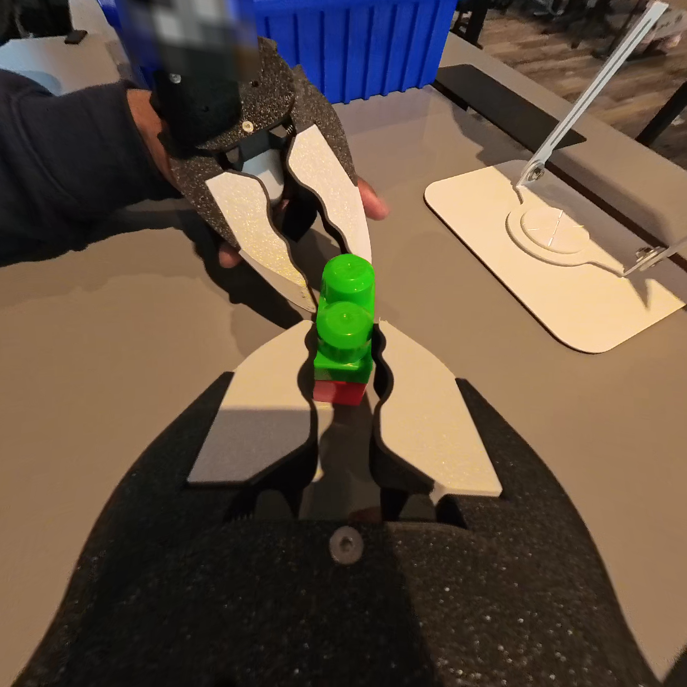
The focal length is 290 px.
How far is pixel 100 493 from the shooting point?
159 millimetres

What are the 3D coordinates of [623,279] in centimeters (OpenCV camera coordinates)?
(25.0, -5.7, 25.7)

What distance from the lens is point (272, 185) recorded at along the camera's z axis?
18.7 centimetres

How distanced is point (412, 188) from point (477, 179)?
0.076 metres

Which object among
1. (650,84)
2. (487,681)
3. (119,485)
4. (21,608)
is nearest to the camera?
(487,681)

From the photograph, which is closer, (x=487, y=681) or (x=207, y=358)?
(x=487, y=681)

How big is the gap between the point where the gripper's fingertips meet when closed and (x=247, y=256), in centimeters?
7.1

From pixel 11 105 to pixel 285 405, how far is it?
0.934 ft

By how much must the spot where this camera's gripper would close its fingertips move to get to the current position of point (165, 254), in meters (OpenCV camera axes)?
(-0.152, -0.068, 0.100)

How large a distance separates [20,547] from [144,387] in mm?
92

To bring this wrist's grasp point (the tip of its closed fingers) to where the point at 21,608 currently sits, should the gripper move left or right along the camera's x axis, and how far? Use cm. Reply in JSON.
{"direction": "left", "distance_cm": 15.1}

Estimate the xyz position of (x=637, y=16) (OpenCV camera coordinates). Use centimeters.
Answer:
(301.3, -335.4, 295.5)

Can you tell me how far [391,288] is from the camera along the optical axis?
0.243 meters

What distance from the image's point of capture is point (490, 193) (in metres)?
0.309

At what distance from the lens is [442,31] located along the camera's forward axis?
0.384 m

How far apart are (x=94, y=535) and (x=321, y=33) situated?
465mm

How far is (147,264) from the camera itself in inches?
9.39

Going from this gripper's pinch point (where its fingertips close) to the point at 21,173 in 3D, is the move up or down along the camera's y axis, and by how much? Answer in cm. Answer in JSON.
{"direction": "up", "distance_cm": 10.9}

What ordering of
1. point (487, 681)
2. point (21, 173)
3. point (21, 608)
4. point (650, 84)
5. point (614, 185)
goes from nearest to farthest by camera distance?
point (487, 681) < point (21, 608) < point (21, 173) < point (614, 185) < point (650, 84)

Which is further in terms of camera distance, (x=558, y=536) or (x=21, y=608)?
(x=21, y=608)

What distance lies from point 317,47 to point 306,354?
0.411 m

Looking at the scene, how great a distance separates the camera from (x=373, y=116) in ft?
1.251

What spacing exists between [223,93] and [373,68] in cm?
33.6

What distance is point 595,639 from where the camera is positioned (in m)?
0.044

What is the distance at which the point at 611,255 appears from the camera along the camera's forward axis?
0.267m

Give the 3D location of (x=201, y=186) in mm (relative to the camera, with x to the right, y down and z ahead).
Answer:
(-77, -86, 157)

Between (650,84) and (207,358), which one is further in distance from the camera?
(650,84)
